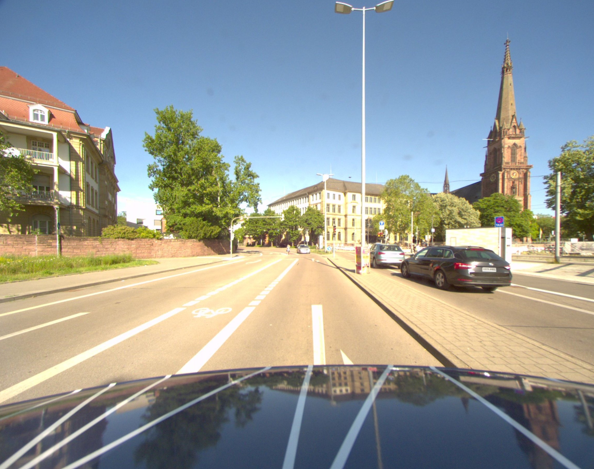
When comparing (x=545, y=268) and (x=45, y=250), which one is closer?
(x=545, y=268)

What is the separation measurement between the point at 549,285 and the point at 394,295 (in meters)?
7.71

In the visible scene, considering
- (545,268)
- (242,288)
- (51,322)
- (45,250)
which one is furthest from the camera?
(45,250)

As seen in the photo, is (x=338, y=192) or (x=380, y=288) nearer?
(x=380, y=288)

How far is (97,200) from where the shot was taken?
1606 inches

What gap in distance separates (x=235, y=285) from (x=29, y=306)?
606cm

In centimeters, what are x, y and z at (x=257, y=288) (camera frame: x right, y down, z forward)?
(-152, 213, 926)

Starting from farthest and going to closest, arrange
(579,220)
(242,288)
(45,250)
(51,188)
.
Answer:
(579,220)
(51,188)
(45,250)
(242,288)

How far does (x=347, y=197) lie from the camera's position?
261 ft

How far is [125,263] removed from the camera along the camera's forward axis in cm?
1838

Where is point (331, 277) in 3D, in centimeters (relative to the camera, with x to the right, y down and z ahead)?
(175, 214, 1143)

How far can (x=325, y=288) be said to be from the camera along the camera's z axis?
28.6 feet

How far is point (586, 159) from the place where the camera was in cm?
3726

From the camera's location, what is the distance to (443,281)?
725cm

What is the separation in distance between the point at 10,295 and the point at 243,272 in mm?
9174

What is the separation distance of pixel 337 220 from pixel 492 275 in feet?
240

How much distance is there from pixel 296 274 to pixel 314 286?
154 inches

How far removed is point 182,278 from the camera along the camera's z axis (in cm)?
1314

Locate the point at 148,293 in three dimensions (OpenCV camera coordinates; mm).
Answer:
(-5527, 2227, 9161)

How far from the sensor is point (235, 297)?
774 cm

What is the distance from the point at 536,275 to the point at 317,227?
62029 millimetres

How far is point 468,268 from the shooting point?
6.51 m

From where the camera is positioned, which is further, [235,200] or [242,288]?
[235,200]
